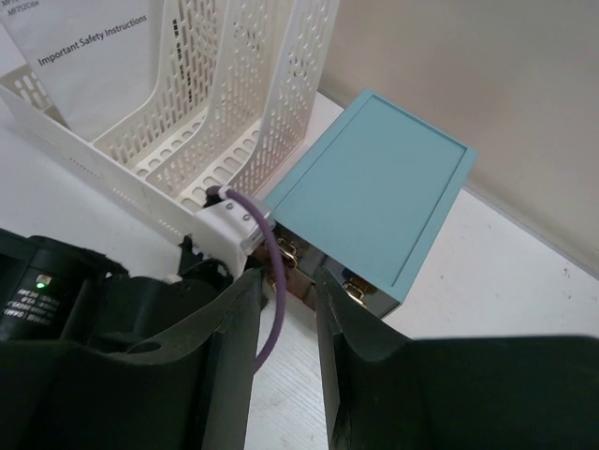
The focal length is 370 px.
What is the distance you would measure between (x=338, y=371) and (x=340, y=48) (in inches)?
24.90

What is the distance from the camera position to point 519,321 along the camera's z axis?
19.97 inches

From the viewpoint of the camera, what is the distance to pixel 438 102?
56.4cm

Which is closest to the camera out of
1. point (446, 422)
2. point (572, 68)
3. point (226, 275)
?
point (446, 422)

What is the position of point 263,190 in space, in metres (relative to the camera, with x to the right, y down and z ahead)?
(-0.056, -0.054, 0.545)

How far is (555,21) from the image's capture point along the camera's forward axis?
408 millimetres

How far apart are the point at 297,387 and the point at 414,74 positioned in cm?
47.0

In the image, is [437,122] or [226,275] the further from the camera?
[437,122]

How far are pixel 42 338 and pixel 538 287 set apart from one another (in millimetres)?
598

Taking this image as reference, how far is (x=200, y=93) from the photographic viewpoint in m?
0.58

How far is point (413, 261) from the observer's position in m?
0.35

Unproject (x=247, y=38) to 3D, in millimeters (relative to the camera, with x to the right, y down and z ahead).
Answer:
(-64, -225, 439)

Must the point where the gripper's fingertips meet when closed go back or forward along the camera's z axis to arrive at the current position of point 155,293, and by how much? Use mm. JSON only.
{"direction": "forward", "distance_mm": 72}

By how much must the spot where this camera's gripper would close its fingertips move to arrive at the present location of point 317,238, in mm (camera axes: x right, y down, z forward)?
(21, -9, 201)

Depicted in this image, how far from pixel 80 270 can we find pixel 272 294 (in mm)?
252

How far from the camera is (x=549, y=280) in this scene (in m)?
0.55

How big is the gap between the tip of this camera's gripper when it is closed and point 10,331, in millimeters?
181

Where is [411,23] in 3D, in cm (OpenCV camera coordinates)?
(15.2, -28.2, 50.8)

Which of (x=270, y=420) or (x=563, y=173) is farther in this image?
(x=563, y=173)

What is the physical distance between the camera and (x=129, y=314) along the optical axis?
0.723 ft

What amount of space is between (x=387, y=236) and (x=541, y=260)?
13.72 inches

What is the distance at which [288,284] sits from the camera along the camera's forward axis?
0.45m

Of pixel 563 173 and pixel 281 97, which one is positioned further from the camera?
pixel 563 173

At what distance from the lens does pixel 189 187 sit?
52.2 cm

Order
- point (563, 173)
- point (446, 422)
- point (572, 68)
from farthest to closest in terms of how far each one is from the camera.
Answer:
point (563, 173) → point (572, 68) → point (446, 422)

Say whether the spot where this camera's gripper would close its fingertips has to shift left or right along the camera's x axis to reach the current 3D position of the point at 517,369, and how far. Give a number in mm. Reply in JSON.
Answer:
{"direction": "right", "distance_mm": 24}

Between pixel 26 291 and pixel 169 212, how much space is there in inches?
8.67
